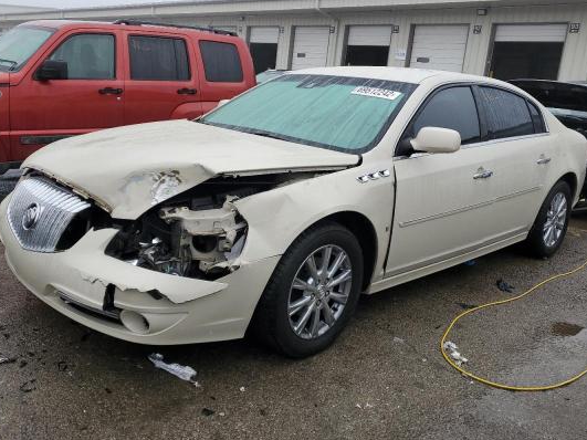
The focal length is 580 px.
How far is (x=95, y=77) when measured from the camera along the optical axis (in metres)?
6.08

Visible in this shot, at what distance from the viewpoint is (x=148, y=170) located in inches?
114

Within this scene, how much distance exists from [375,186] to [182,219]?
3.93 feet

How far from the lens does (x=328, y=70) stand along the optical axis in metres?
4.51

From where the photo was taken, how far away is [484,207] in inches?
170

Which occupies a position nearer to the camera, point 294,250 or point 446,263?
point 294,250

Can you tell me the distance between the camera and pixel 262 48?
73.2 ft

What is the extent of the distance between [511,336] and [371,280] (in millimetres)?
1024

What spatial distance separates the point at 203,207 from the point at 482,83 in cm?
260

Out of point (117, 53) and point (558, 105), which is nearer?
point (117, 53)

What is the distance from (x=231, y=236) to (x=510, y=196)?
2.67 m

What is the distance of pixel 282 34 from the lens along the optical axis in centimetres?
2122

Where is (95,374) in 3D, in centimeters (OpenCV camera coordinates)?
(-101, 78, 297)

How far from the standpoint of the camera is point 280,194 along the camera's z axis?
2980mm

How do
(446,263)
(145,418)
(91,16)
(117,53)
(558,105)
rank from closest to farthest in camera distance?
(145,418)
(446,263)
(117,53)
(558,105)
(91,16)

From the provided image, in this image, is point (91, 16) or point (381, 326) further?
point (91, 16)

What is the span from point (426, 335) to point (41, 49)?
15.1 ft

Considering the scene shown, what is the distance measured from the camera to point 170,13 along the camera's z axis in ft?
82.2

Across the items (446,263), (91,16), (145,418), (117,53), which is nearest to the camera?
(145,418)

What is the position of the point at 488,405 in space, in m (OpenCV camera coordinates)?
(1.00, 0.95, 3.03)

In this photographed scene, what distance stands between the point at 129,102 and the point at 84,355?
3.79m

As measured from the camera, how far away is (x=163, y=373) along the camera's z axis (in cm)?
304

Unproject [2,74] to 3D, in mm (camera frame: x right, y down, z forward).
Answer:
(-2763, -1381, 5497)
